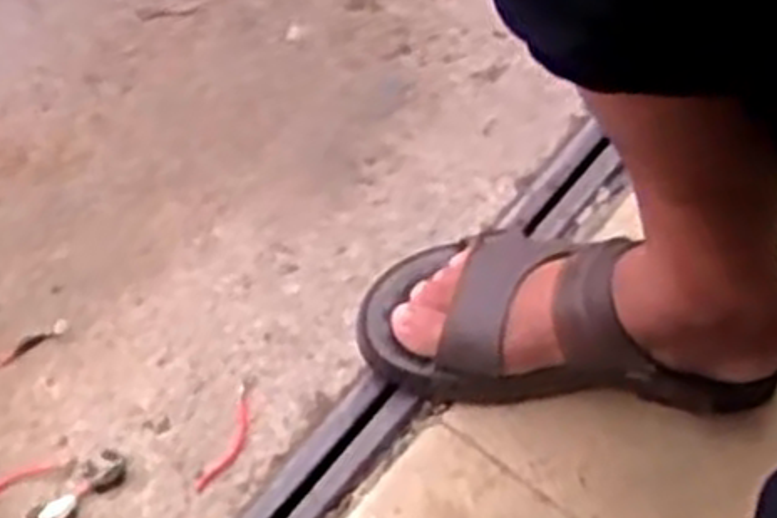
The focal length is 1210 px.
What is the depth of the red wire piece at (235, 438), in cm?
84.8
